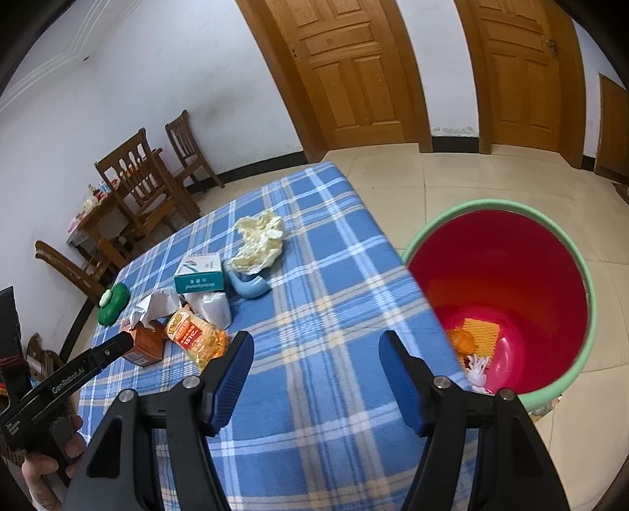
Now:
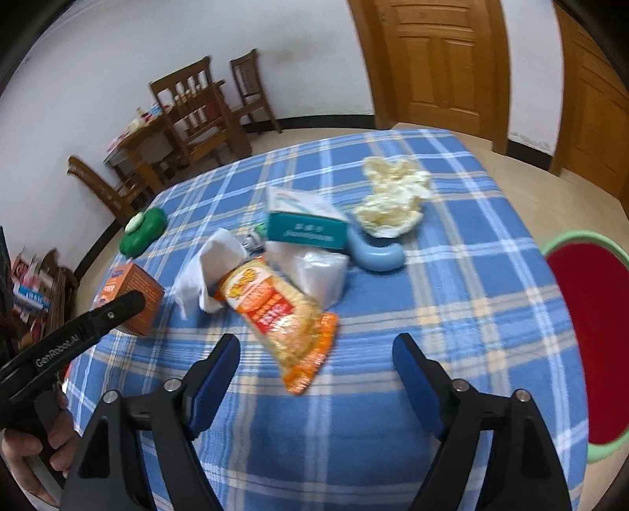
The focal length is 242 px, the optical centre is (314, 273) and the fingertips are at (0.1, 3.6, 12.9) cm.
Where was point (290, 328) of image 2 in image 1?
[200, 343]
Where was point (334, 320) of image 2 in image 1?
[225, 334]
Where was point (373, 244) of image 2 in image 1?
[246, 280]
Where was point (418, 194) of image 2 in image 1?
[271, 237]
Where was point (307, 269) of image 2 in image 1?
[203, 306]
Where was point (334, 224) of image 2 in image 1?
[213, 274]
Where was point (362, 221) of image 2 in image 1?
[236, 267]
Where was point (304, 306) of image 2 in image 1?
[207, 329]
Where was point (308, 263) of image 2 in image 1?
[203, 303]
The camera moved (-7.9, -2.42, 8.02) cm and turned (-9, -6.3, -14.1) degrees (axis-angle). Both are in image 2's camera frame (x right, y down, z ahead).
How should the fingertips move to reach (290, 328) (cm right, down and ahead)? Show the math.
In image 1: (200, 343)
Lens distortion: too large to triangulate
Depth by eye ≈ 13.6 cm
Right of the camera = (x − centre x) × depth / focal length = (290 − 314) × 13.6 / 242 = -1.3 cm
Down from the camera = (y − centre y) × depth / focal length = (328 − 273) × 13.6 / 242 = 3.1 cm
Offset = (right, down, depth) − fingertips = (-1.3, 3.1, 13.6) − (0.1, 3.6, 12.9) = (-1.4, -0.5, 0.7) cm
If I closed now, would that point be between the fingertips? maybe
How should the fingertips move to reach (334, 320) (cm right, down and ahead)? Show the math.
In image 1: (225, 334)
Lens distortion: too large to triangulate
Depth by eye ≈ 14.2 cm
Right of the camera = (x − centre x) × depth / focal length = (334 − 314) × 14.2 / 242 = 1.2 cm
Down from the camera = (y − centre y) × depth / focal length = (320 − 273) × 14.2 / 242 = 2.8 cm
Offset = (right, down, depth) − fingertips = (1.2, 2.8, 14.2) − (0.1, 3.6, 12.9) = (1.1, -0.8, 1.3) cm
If I closed now, would that point be between the fingertips? maybe
